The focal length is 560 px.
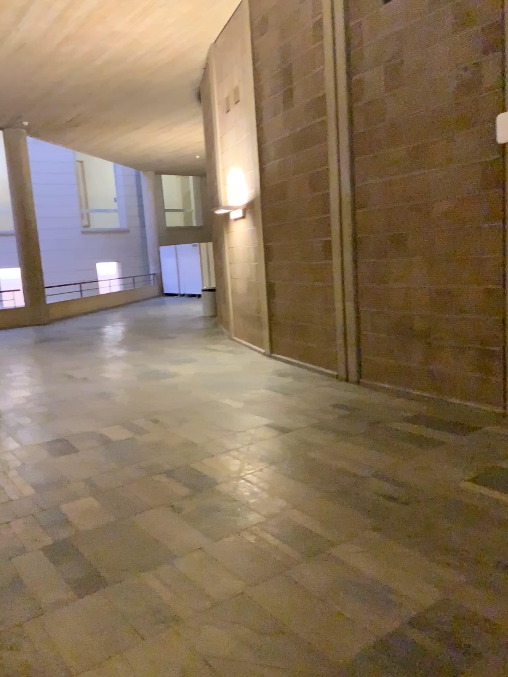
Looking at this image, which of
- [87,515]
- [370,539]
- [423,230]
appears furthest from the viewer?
[423,230]

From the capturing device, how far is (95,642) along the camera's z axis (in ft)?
7.21

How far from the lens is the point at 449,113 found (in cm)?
464

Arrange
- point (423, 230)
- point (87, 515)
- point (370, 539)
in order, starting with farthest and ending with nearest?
point (423, 230) > point (87, 515) > point (370, 539)

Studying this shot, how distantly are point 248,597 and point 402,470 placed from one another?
158cm

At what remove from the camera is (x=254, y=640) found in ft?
7.10

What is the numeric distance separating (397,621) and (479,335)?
9.91 feet

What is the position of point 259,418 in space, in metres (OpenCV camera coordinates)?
(0.06, 0.77, 4.98)

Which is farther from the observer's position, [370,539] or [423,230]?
[423,230]

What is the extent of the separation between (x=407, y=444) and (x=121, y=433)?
92.0 inches

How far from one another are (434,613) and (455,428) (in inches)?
90.3

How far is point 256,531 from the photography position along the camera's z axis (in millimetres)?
2980

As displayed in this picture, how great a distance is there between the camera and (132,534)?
9.92 ft

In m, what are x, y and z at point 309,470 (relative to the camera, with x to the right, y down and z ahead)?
(0.38, 0.93, 3.74)

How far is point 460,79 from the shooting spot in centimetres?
453

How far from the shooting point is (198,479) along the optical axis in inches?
147

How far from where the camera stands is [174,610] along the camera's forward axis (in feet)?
7.75

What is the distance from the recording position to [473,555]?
8.62 feet

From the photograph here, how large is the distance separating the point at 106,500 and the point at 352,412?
2.34 m

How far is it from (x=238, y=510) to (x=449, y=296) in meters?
2.77

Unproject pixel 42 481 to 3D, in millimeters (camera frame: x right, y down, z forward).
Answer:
(-1433, 1023, 3826)

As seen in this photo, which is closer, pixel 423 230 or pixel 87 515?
pixel 87 515
